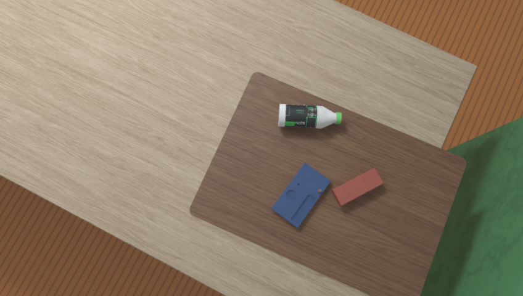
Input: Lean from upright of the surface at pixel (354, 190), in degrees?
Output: 90 deg
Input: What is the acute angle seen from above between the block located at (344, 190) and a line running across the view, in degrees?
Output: 27 deg
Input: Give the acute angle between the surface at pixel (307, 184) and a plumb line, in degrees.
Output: 90 deg
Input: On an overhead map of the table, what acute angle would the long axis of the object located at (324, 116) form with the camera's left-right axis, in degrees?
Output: 3 deg
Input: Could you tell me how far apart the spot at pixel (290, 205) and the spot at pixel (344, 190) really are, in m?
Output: 0.141 metres
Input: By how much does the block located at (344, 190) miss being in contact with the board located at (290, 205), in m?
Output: 0.015 metres
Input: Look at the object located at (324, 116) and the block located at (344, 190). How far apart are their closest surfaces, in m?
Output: 0.139 metres
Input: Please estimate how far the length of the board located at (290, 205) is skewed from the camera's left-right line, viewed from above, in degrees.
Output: 54 deg
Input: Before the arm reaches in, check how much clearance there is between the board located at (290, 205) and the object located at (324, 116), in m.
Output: 0.089 metres
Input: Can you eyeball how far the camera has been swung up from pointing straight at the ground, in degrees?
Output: 11 deg
